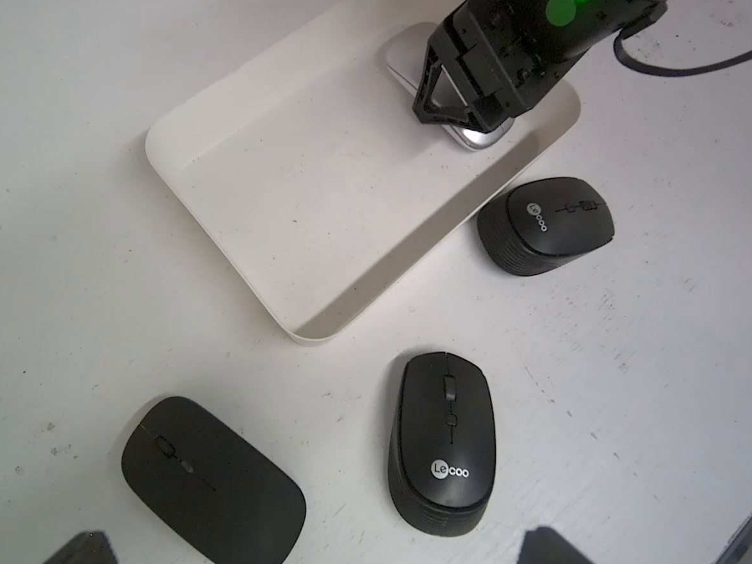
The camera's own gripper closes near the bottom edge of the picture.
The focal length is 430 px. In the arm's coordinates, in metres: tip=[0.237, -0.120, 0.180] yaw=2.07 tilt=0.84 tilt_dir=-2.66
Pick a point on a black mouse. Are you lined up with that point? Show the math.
Black mouse: pixel (442, 443)
Spot straight below the gripper: (313, 507)
Error right in the picture ≈ 0.072 m
Error up in the picture ≈ 0.032 m
Picture right, in the arm's axes = (cos(yaw), sin(yaw)) = (cos(2.07), sin(2.07)) = (-0.479, 0.878)
Picture up, in the arm's axes = (-sin(yaw), cos(yaw)) = (-0.878, -0.479)
Move = error right * picture right + error up * picture up = 0.072 * (-0.479, 0.878) + 0.032 * (-0.878, -0.479) = (-0.063, 0.048) m
New position = tip + move = (0.237, -0.120) + (-0.063, 0.048) = (0.174, -0.072) m
Length of the move = sqrt((-0.063)^2 + 0.048^2) = 0.079 m
Lined up (within 0.02 m)? 0.079 >= 0.02, so no
